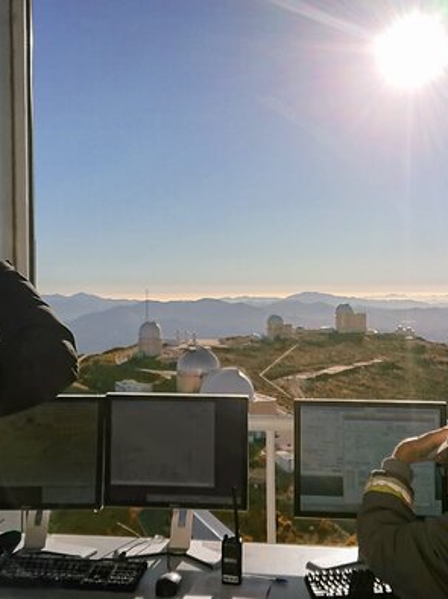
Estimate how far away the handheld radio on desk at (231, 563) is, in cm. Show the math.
Endpoints: (231, 535), (231, 585)
Real size: about 14.1 cm
Apparent size = 585 - 535 = 50 px
Focal length: about 730 px
Depth = focal length * real size / apparent size = 730 * 14.1 / 50 = 205.9 cm
